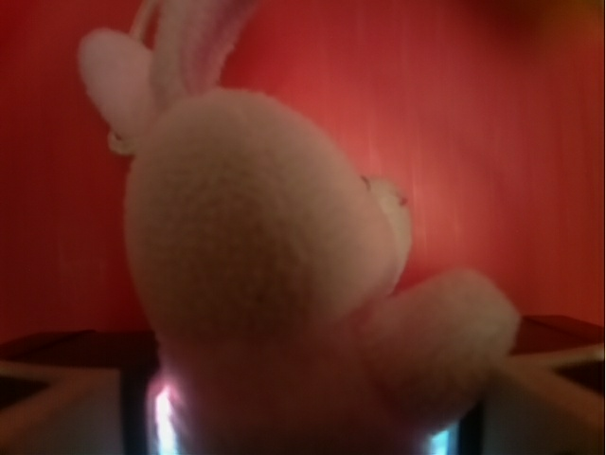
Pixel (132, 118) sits 0.060 m from the camera.
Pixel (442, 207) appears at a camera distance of 0.070 m.
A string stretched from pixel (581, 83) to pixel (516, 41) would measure 0.021 m.
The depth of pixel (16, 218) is 0.068 m.
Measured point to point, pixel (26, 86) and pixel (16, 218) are 0.031 m apart.
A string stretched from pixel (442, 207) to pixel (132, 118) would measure 0.068 m.
